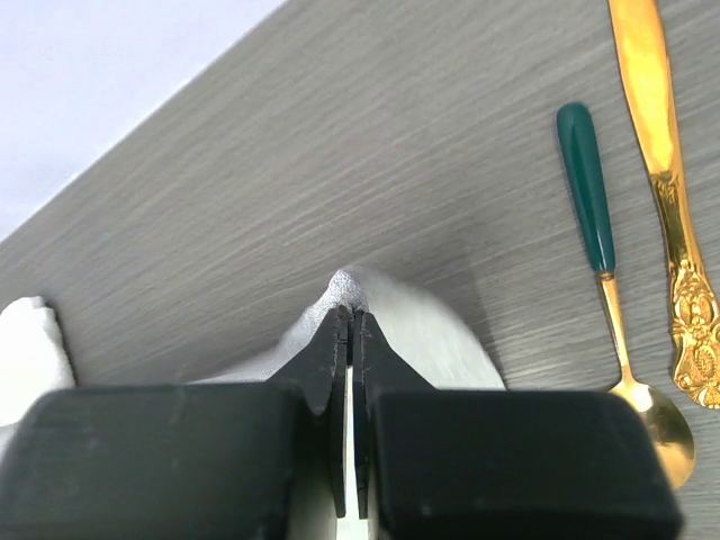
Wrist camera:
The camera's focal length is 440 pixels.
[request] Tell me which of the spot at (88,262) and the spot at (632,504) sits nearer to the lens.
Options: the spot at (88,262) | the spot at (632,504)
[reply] the spot at (632,504)
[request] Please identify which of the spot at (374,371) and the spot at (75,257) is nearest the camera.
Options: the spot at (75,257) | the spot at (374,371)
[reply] the spot at (374,371)
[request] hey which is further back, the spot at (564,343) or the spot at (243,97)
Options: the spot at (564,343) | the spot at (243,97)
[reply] the spot at (243,97)
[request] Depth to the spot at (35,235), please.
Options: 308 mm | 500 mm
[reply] 500 mm
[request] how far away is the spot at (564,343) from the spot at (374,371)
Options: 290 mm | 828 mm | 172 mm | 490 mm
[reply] 172 mm
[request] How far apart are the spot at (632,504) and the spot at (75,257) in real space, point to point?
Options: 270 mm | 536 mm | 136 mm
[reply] 536 mm
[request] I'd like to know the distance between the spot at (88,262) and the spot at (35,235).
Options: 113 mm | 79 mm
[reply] 113 mm
